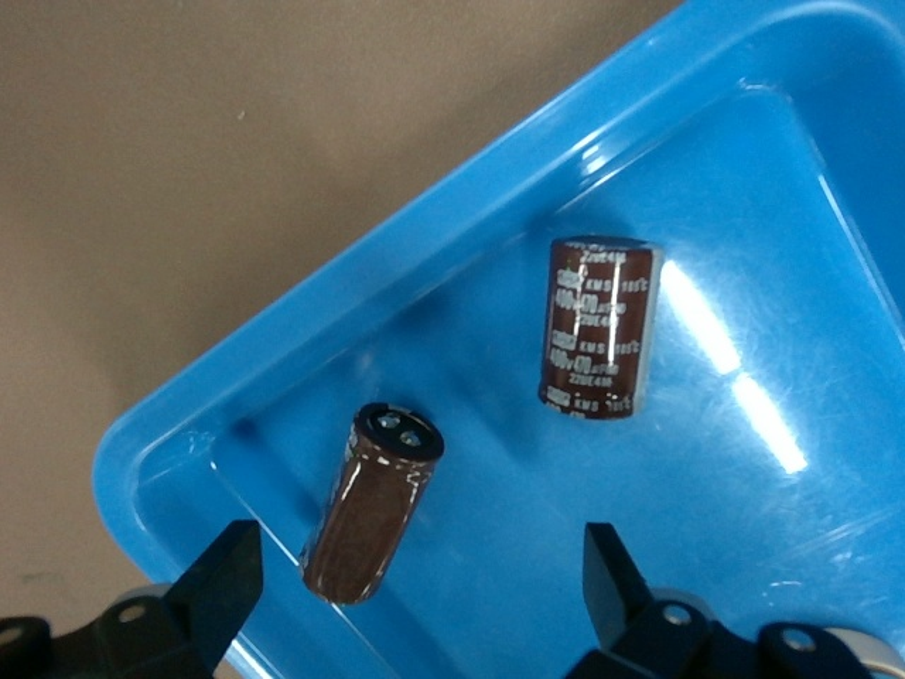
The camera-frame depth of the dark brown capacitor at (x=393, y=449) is 0.16 m.
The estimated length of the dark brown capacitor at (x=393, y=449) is 0.06 m.
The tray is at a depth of 0.15 m.
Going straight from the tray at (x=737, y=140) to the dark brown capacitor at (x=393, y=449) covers 0.13 m.
